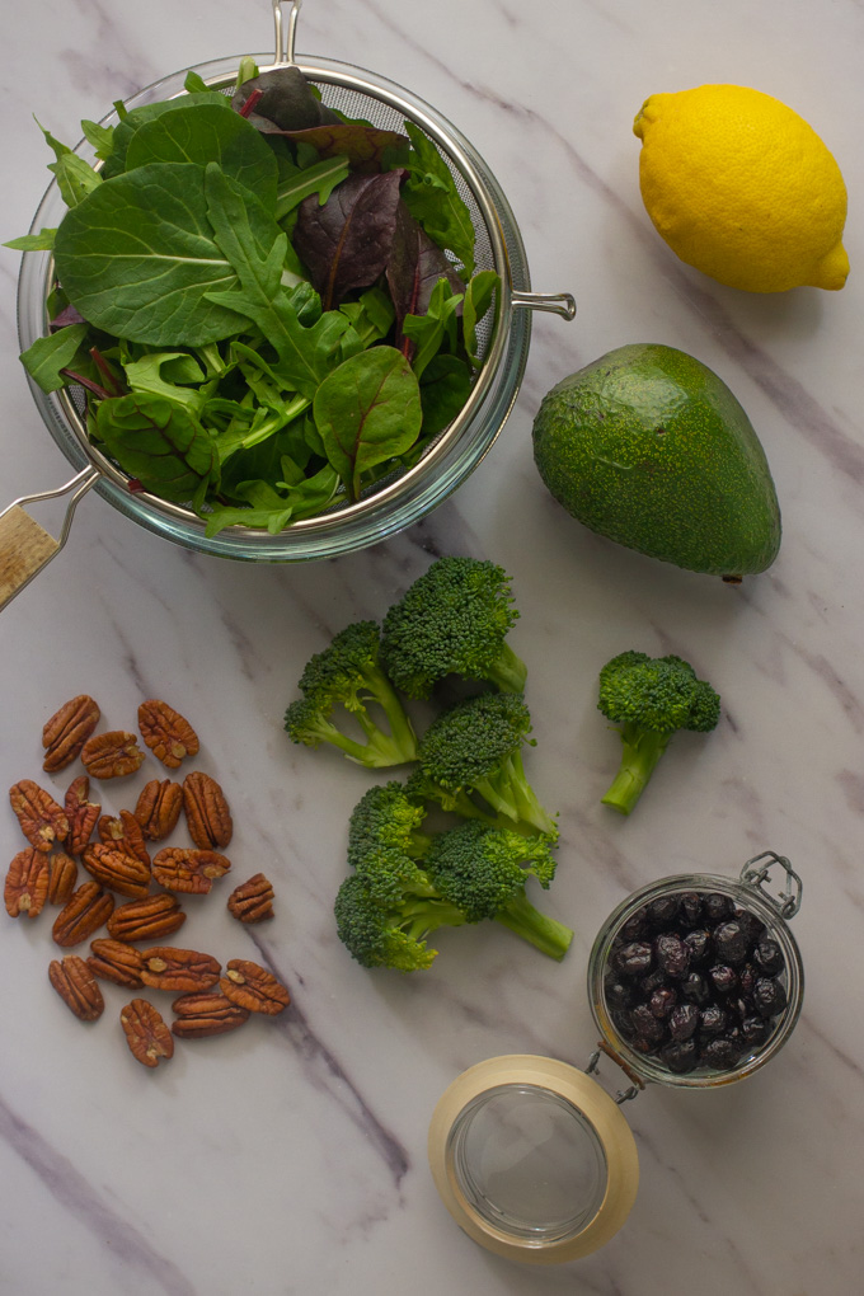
Query: is the small broccoli floret at x=651, y=714 thinner than 1 inch across
(Y/N)
Result: N
Query: How wide should I open the fingers to get around the green avocado at x=661, y=461? In inches, please. Say it as you would aloud.
Result: Three inches
Query: Measure longest side of the yellow lemon at x=742, y=189. In inches, please. Say it as you would aloud.
Result: Four inches
Query: size check: the small broccoli floret at x=651, y=714 or the glass jar at x=566, y=1120, which wins?
Result: The glass jar
Query: Measure longest side of the green avocado at x=661, y=461. In inches, please. Say it as you would aloud.
Result: Four inches
